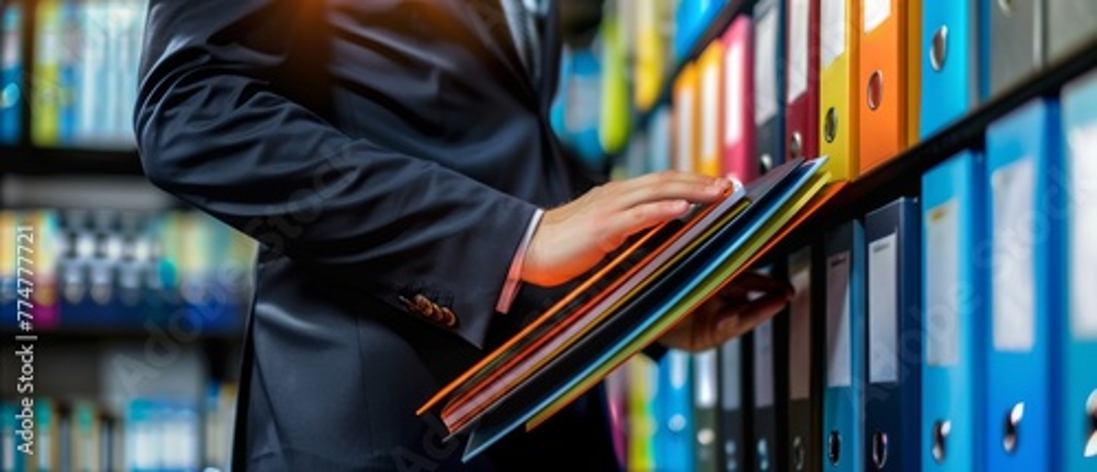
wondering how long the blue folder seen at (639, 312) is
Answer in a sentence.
It's 0.31 metres long.
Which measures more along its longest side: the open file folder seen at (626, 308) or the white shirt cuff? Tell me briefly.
Looks like the open file folder.
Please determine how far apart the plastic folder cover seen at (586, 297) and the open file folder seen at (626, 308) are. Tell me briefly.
About 0.08 metres apart.
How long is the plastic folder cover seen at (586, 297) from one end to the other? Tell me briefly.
Probably 0.31 metres.
